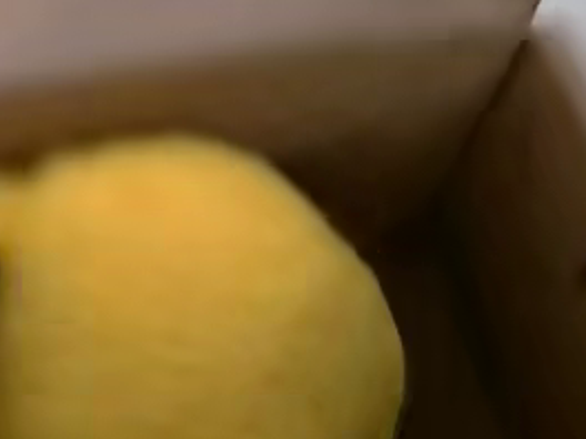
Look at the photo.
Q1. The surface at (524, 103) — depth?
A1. roughly 14.5 cm

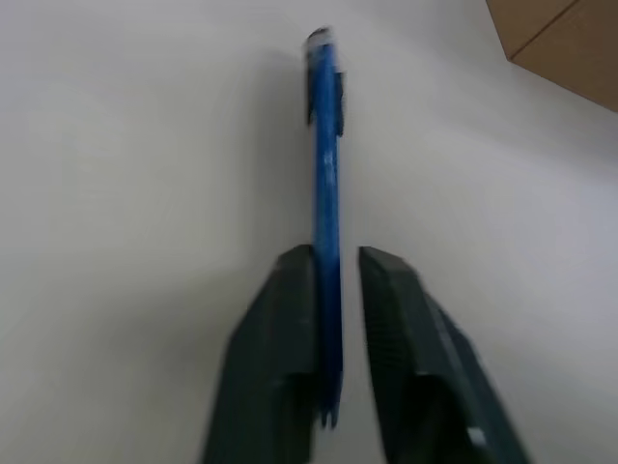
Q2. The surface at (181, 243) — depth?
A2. roughly 9.2 cm

